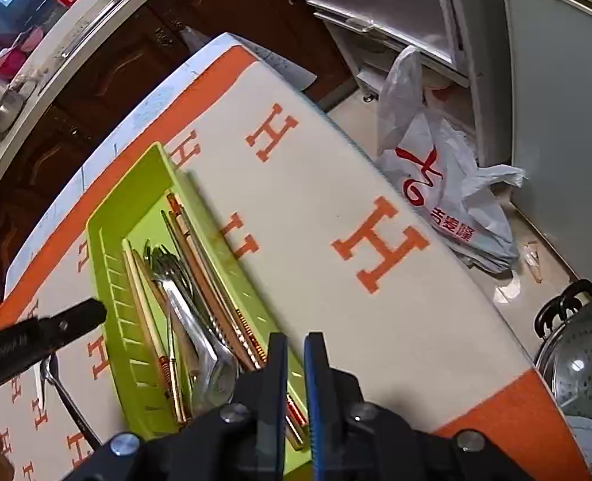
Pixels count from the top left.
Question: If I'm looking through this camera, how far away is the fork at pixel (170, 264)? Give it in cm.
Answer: 28.1cm.

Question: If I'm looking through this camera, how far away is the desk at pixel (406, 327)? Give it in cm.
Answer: 18.2cm.

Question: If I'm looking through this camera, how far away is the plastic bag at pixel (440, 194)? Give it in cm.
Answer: 74.3cm.

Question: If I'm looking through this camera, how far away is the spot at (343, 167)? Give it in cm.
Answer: 24.2cm.

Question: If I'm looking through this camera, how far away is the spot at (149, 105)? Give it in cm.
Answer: 49.3cm.

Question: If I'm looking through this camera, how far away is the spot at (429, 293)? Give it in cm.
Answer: 18.1cm.

